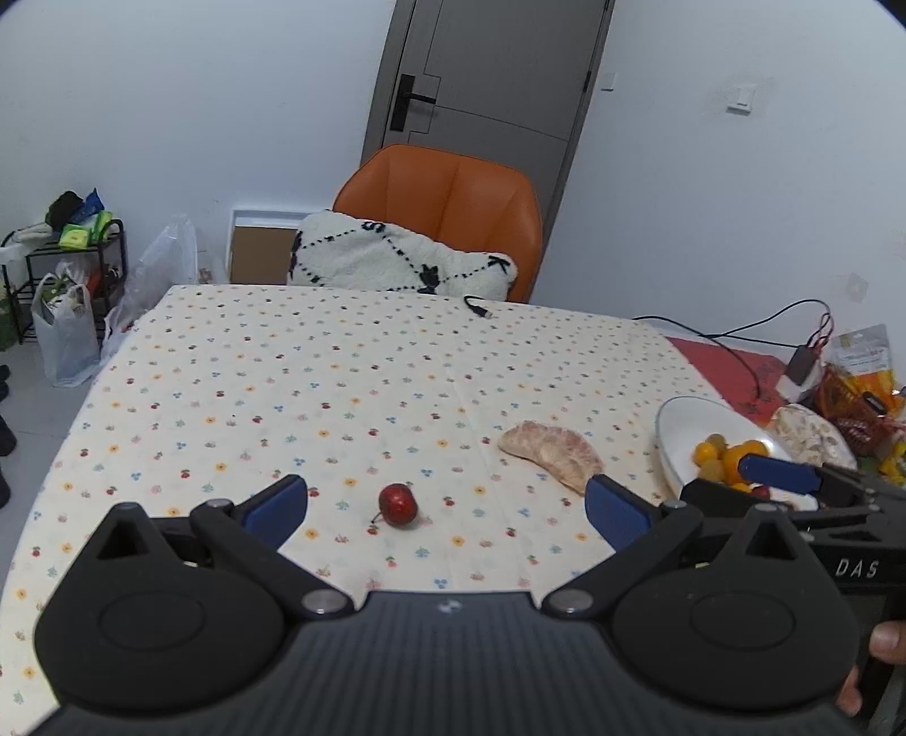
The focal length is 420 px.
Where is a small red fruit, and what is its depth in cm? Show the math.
Pixel: (397, 504)
Edge pixels: (388, 485), (405, 525)
Apparent span = √((405 - 388)² + (525 - 485)²) = 43 px
True span ≈ 2.6 cm
Depth = focal length · true span / apparent span = 420 · 2.6 / 43 = 25.4 cm
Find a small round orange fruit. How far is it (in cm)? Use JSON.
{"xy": [706, 450], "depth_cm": 34.6}
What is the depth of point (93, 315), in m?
1.253
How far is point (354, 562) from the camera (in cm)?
22.2
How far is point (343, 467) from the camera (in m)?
0.281
